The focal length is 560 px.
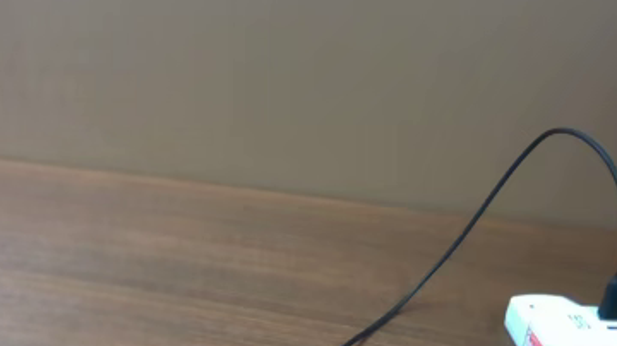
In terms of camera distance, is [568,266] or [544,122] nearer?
[568,266]

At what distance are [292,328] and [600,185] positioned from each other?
1.190 ft

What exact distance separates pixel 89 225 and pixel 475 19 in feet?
1.40

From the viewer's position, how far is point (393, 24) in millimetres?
555

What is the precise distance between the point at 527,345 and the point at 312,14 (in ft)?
1.20

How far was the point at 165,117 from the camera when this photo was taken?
0.64 metres

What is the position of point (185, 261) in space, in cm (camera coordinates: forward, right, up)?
(49.6, -11.1, -8.0)

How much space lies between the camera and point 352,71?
22.81 inches

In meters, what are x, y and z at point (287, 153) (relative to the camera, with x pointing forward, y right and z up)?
(0.629, -0.024, 0.021)

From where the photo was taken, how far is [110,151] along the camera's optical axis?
2.214 ft

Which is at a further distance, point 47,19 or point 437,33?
point 47,19

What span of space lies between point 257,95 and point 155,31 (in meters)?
0.13

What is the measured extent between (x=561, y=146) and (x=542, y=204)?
0.217 ft

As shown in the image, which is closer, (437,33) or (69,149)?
(437,33)

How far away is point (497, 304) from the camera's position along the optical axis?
45.6 cm

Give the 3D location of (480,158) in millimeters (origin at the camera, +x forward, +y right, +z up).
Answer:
(586, 179, 14)

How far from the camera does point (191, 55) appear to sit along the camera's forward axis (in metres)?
0.61

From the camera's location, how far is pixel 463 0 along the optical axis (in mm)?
534

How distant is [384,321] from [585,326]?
142 millimetres

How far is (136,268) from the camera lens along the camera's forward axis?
482mm

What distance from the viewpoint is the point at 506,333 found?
1.383 ft

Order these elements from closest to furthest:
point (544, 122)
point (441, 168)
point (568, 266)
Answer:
point (568, 266)
point (544, 122)
point (441, 168)

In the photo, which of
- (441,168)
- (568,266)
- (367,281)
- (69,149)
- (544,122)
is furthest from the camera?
(69,149)
